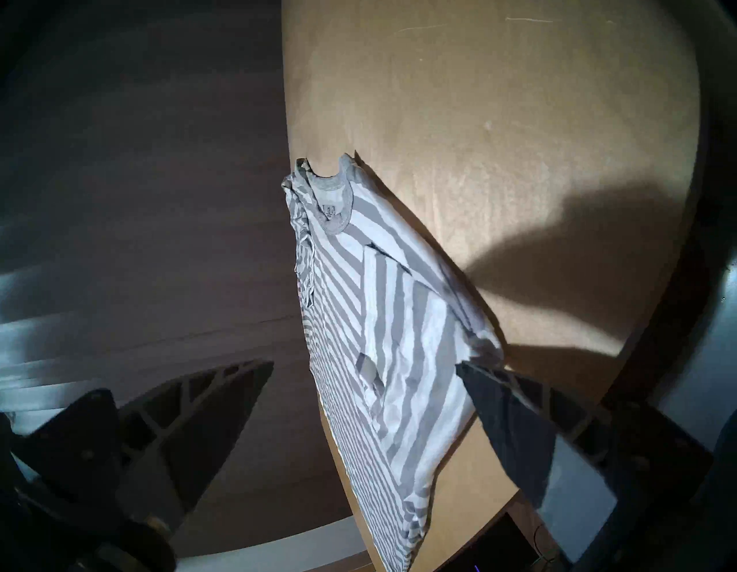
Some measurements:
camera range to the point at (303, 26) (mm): 311
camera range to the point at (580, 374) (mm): 86
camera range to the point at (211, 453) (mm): 69
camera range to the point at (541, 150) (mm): 85
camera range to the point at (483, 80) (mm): 99
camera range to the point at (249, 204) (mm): 1036
